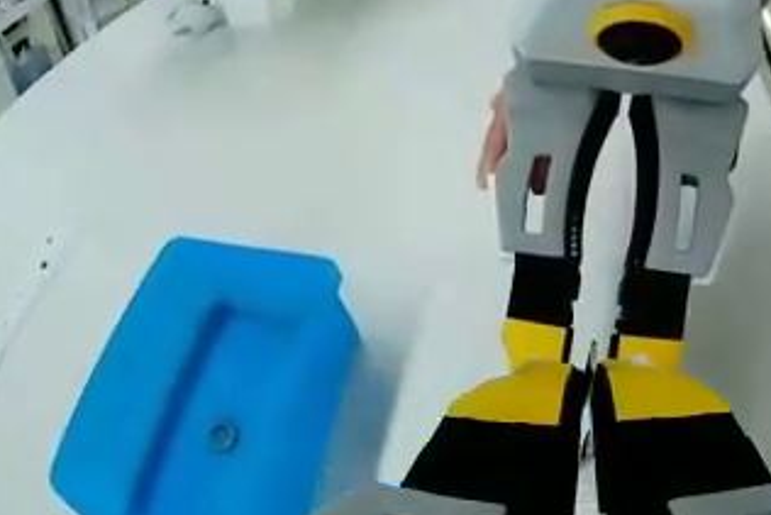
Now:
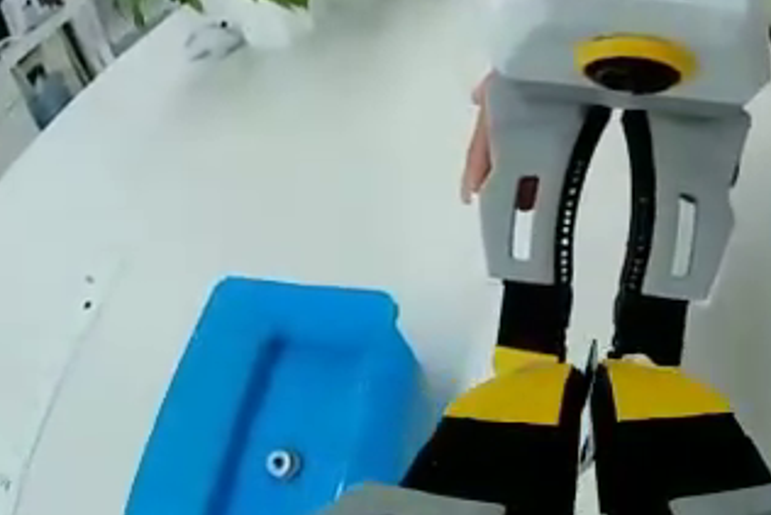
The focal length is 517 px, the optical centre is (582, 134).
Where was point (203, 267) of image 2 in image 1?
[158, 229]
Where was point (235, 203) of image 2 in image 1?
[199, 173]
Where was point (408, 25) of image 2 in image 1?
[388, 13]
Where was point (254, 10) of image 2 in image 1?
out of view
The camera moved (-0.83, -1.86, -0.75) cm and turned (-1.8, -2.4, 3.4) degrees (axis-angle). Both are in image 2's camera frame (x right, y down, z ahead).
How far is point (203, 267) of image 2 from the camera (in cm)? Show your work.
Match in image 1: (158, 229)
Lens distortion: too large to triangulate
Depth by eye ~ 31.2 cm
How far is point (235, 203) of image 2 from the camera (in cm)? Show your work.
Match in image 1: (199, 173)
Lens distortion: too large to triangulate
Depth by eye ~ 37.0 cm
